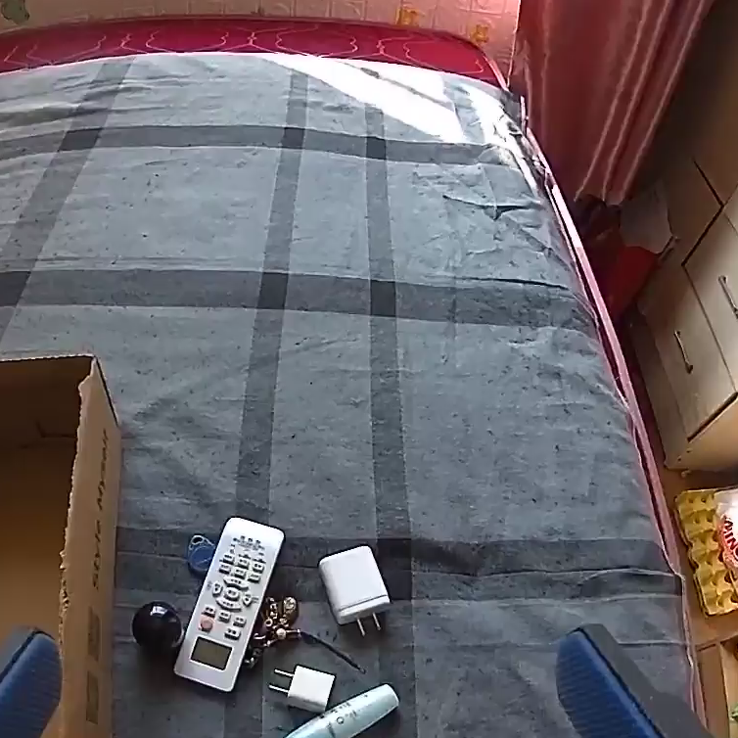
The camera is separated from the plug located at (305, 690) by 41.3 cm.
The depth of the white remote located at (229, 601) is 44.7 cm.
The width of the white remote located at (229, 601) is 4.7 cm.
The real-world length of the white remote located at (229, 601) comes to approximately 13.3 cm.
